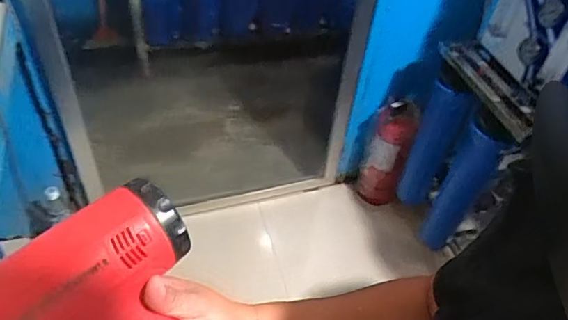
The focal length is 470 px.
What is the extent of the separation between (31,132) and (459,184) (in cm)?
123.4

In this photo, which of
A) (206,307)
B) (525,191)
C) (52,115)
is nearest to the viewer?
(525,191)

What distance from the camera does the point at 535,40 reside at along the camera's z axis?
1.179 metres

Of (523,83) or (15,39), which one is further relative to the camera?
(523,83)

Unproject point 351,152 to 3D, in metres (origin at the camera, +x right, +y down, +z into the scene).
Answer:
(0.265, -0.029, 1.838)

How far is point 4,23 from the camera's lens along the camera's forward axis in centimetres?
106.0

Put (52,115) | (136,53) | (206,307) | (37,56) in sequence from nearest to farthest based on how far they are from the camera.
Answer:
(206,307) < (37,56) < (52,115) < (136,53)

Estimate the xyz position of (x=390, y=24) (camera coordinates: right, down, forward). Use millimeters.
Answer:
(319, -404, 1407)

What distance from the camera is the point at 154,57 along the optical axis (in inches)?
95.57

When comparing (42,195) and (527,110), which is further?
(42,195)

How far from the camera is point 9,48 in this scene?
3.640ft

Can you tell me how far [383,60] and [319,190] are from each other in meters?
0.615

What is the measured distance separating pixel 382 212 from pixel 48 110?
4.074 feet

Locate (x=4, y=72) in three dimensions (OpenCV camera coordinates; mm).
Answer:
(-686, -214, 1156)

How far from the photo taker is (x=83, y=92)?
1893 mm

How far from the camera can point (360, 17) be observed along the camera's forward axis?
1.404 meters

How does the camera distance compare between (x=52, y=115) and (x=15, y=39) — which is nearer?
(x=15, y=39)

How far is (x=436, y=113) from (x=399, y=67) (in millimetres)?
226

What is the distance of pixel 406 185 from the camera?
1.629 metres

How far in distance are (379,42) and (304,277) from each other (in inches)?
43.03

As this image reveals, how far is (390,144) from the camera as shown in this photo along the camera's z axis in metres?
1.633

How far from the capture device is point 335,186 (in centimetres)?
192.2

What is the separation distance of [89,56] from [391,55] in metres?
1.384
